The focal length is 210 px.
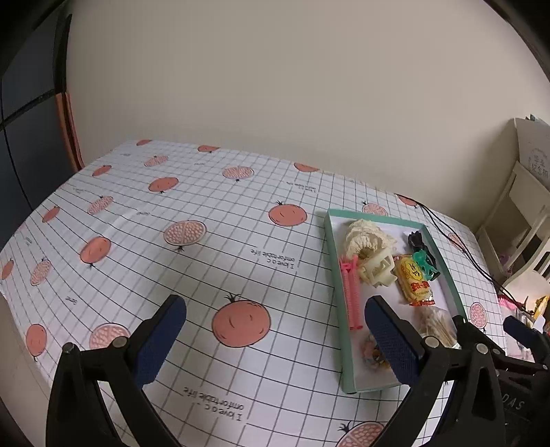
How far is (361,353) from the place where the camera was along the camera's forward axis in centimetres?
20.5

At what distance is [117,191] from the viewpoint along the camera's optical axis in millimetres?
398

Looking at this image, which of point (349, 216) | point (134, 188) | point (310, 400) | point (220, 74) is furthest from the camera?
point (220, 74)

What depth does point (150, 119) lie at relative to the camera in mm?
657

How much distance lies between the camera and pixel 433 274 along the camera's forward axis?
285mm

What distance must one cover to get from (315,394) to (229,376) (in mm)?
95

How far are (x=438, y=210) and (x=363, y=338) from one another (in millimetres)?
530

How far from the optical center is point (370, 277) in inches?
10.16

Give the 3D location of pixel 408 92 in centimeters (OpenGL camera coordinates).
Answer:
(33.0, 33.3, -37.7)

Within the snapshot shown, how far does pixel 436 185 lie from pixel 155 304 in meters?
0.711

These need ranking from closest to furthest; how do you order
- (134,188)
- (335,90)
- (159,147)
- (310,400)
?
(310,400) → (134,188) → (335,90) → (159,147)

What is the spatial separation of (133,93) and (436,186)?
1.144 m

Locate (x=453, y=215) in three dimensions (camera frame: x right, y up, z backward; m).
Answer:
(0.569, 0.035, -0.500)

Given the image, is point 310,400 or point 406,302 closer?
point 310,400

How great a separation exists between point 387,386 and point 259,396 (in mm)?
147

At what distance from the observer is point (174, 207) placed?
370 millimetres

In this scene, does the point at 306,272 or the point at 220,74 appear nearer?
the point at 306,272

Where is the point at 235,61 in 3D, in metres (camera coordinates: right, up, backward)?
(-0.111, 0.464, -0.466)

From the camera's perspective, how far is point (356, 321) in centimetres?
21.7

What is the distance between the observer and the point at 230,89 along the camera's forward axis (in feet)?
1.713

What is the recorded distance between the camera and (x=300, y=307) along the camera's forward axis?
0.252 m

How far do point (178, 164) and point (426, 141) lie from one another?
2.170 ft

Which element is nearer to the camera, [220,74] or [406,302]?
[406,302]
